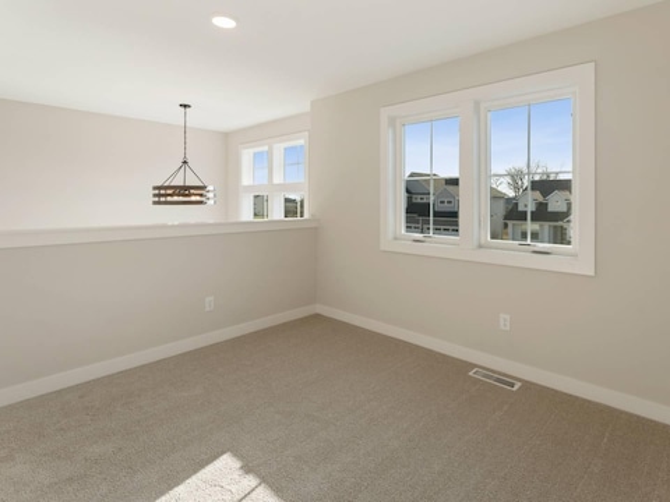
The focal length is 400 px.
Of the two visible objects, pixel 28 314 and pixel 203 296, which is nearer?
pixel 28 314

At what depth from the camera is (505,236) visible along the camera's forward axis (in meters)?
3.09

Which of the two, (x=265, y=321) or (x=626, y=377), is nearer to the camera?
(x=626, y=377)

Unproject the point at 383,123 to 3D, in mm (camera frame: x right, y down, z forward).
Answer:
(468, -1218, 3788)

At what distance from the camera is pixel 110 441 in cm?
220

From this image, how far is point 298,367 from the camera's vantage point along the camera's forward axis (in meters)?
3.15

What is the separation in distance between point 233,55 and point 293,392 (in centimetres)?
262

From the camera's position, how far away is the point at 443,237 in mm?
3535

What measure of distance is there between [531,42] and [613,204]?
1.27m

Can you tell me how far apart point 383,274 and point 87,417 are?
2.54 m

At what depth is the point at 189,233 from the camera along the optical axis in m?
3.56

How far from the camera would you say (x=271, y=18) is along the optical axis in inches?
102

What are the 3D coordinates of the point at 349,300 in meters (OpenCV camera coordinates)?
(0.17, 0.53, 4.28)

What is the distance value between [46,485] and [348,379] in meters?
1.74

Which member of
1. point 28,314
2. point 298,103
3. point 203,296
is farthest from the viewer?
point 298,103

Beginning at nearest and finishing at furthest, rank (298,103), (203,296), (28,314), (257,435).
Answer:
(257,435) < (28,314) < (203,296) < (298,103)

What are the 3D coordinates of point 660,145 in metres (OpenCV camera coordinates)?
(1.91, -0.62, 2.23)

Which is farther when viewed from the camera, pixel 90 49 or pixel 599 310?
pixel 90 49

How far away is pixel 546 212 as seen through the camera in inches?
112

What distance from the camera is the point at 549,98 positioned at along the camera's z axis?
278cm

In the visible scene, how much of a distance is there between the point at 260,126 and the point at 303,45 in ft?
10.1

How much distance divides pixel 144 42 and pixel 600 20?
312 centimetres

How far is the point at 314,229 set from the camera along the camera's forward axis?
4.63 meters
